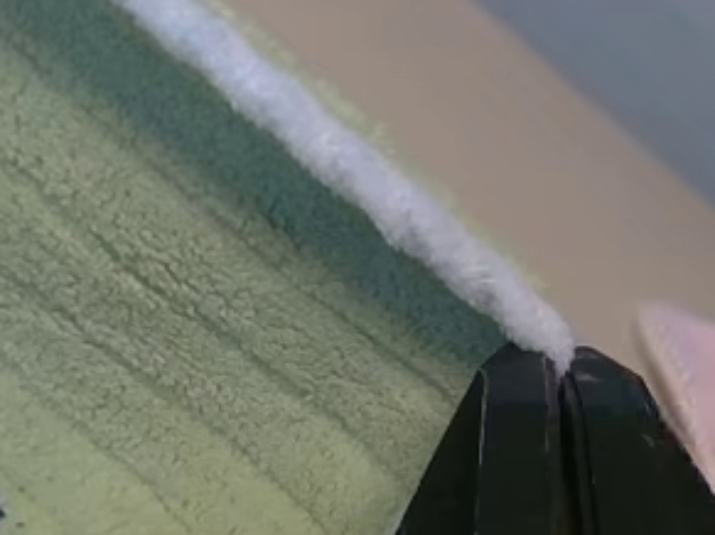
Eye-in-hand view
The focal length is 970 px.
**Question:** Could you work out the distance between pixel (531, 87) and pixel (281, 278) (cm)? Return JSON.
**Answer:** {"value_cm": 68}

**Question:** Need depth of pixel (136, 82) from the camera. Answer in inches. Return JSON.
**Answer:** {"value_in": 6}

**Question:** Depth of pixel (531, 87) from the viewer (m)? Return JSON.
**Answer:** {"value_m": 0.79}

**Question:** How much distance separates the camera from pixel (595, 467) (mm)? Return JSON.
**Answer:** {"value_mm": 92}

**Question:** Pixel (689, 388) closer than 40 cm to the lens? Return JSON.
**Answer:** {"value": false}

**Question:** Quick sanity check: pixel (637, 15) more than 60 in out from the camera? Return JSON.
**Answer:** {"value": false}

